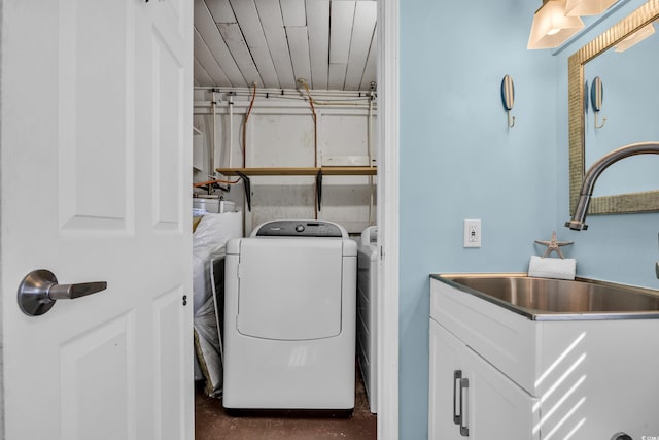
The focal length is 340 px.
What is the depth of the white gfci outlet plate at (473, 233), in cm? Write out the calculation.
Opposite edges: (472, 219), (472, 248)
True size ≈ 11.1 cm
Size in pixels = 248 - 219 = 29 px
Distance from the camera = focal length · true size / size in pixels = 340 · 11.1 / 29 = 130.1 cm
